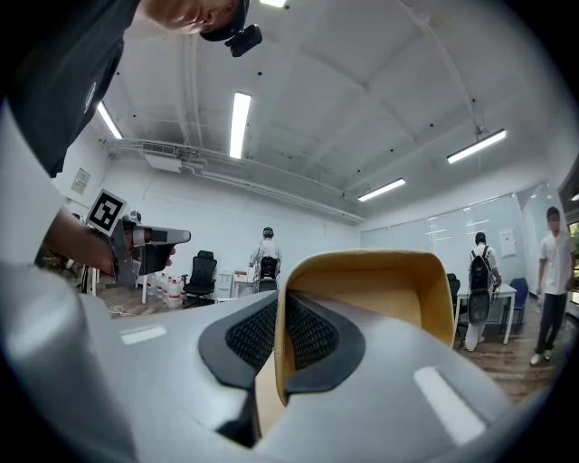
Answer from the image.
Out of the surface at (213, 183) and the surface at (166, 278), closest to the camera is the surface at (166, 278).
From where the picture was taken, the surface at (186, 203) is about 2.89m away.
As for the surface at (218, 288) and the surface at (273, 193), the farther away is the surface at (273, 193).
Seen from the camera, of the surface at (238, 104) and the surface at (352, 148) the further one is the surface at (352, 148).
The distance from the surface at (166, 278) to the surface at (273, 193) is 2.97m.
The distance from the surface at (218, 288) to the surface at (238, 104) is 3.21m.
